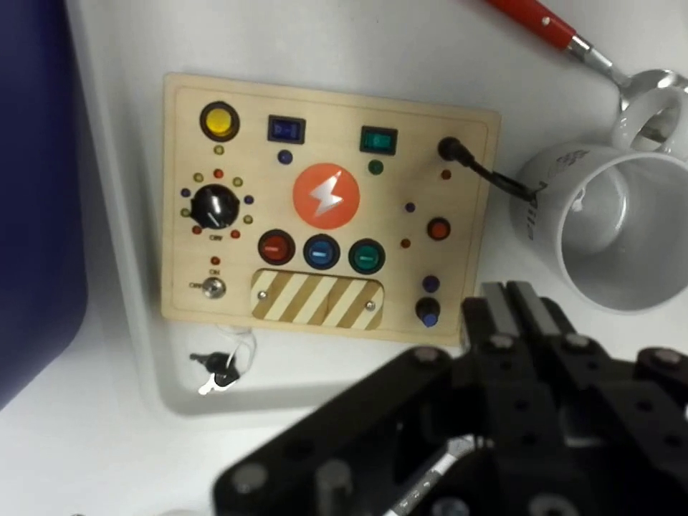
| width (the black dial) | 1.0 inches. |
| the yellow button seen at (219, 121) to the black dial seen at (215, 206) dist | 1.9 inches. |
